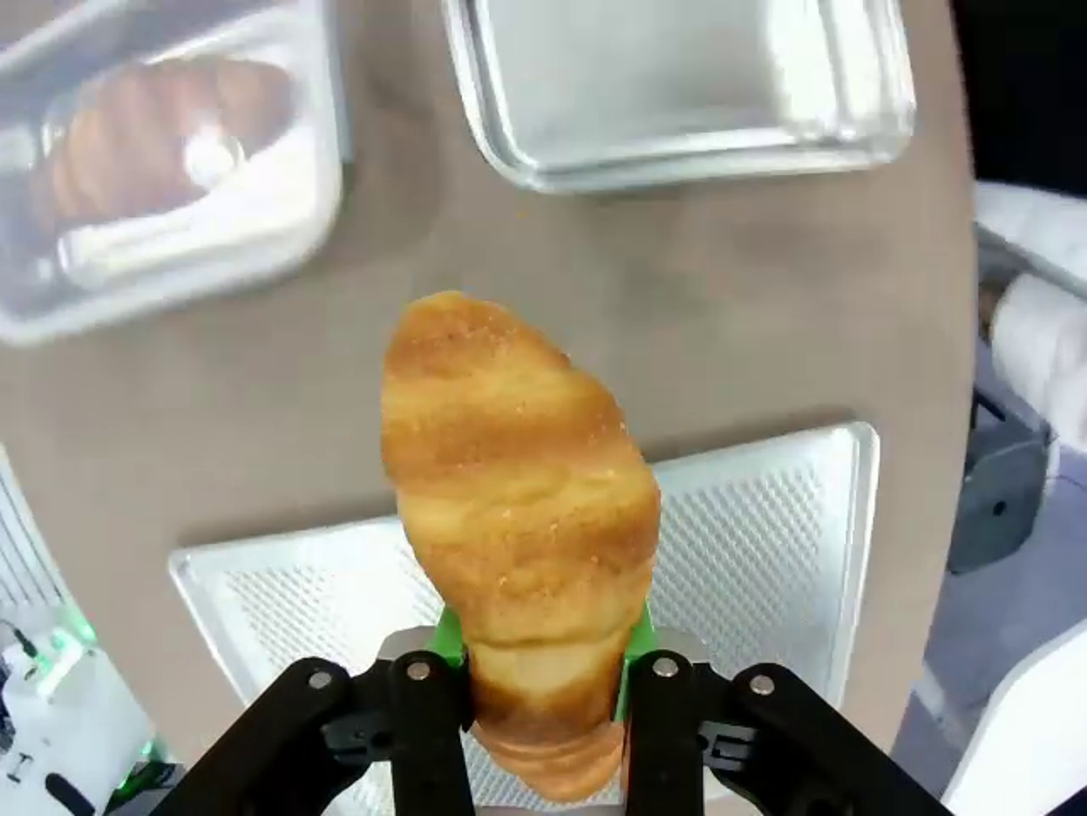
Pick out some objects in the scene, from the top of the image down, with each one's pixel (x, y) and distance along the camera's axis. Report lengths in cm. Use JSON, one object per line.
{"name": "silver metal tray", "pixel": [559, 96], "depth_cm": 24.4}
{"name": "clear plastic container", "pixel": [155, 153], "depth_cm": 21.0}
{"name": "silver metal tray", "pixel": [763, 551], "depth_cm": 34.0}

